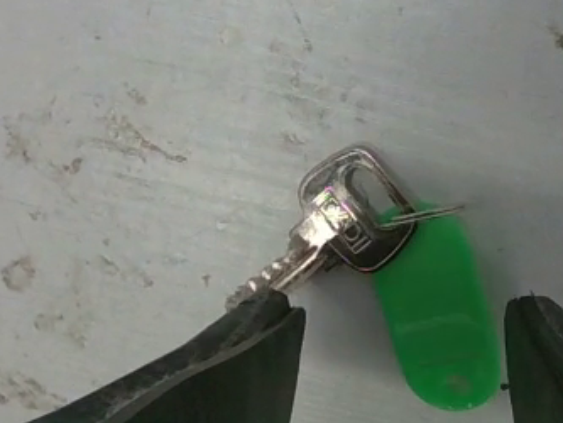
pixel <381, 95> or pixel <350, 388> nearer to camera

pixel <381, 95>

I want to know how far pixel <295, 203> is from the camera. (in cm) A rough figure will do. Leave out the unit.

16

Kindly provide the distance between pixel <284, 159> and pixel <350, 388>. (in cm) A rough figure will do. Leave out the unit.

6

